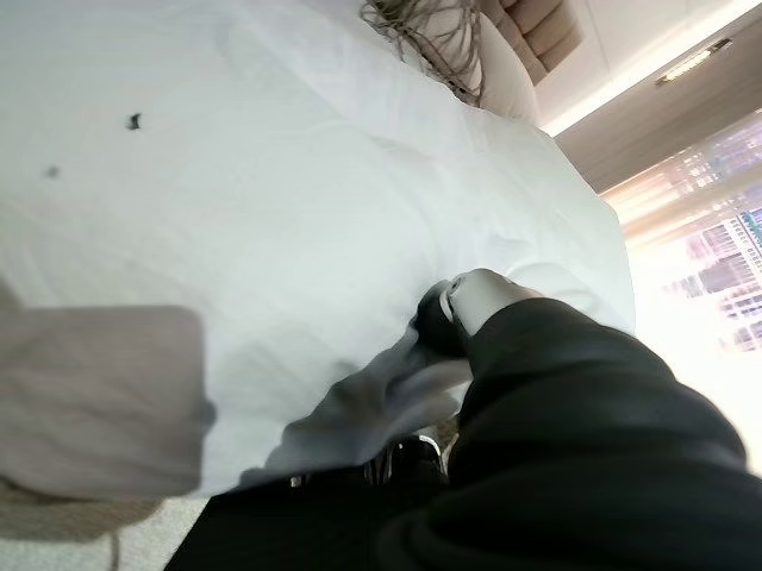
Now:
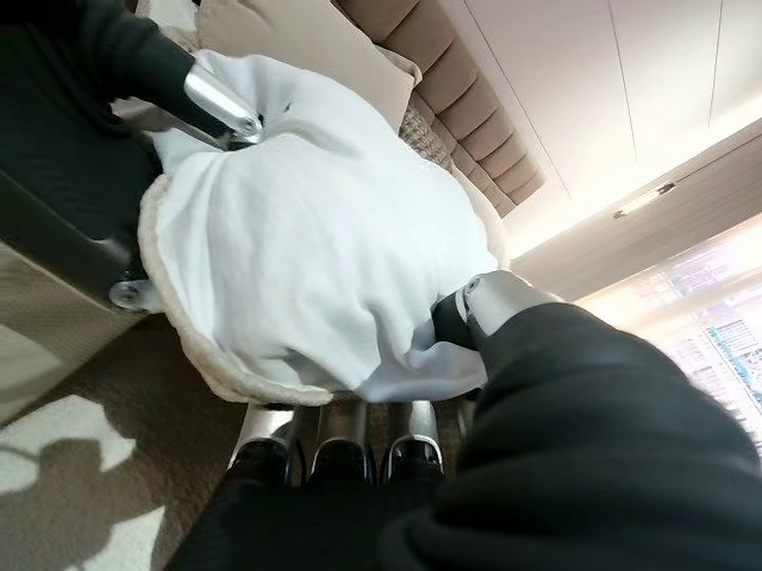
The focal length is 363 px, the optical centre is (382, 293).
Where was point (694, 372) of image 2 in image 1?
[722, 260]
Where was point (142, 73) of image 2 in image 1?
moved
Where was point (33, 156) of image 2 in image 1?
out of view
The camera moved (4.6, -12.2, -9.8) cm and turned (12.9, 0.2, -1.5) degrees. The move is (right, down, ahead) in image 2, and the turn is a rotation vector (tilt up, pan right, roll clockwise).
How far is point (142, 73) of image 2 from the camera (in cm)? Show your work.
Match in image 1: it moved, so can't triangulate
Estimated depth: about 12.2 cm
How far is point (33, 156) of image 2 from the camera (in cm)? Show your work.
Match in image 1: out of view, so can't triangulate
Estimated depth: about 10.2 cm
